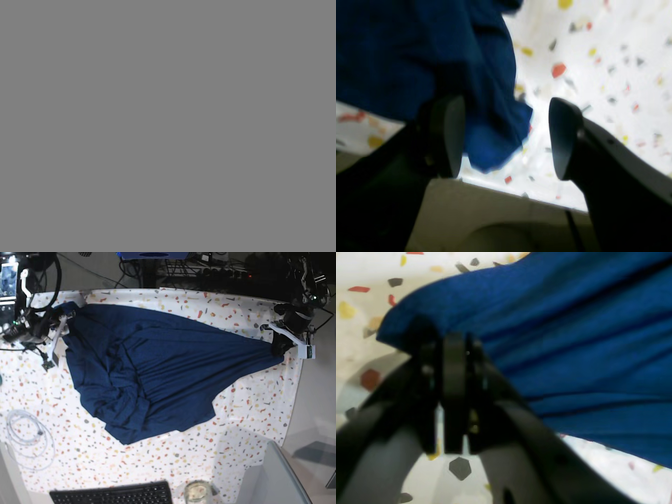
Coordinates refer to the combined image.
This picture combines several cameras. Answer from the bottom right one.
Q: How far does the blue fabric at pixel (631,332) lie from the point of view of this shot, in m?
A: Around 0.225 m.
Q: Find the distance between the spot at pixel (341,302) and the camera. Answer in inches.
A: Approximately 7.1 in.
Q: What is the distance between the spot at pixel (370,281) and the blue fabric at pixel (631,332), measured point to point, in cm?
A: My estimate is 19.3 cm.
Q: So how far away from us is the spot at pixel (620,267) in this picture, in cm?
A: That's 22.4 cm.
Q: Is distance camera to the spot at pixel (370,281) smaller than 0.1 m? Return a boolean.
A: False
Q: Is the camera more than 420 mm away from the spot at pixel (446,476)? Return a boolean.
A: False
